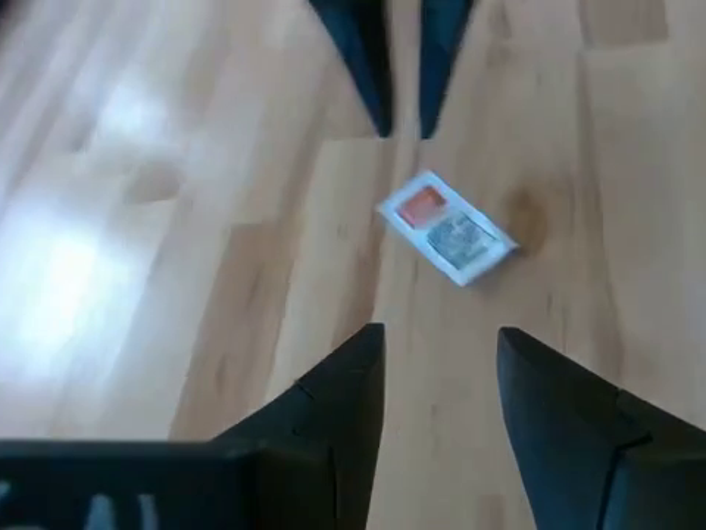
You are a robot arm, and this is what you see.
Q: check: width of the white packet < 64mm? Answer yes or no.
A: Yes.
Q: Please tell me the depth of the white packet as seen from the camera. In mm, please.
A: Approximately 217mm.
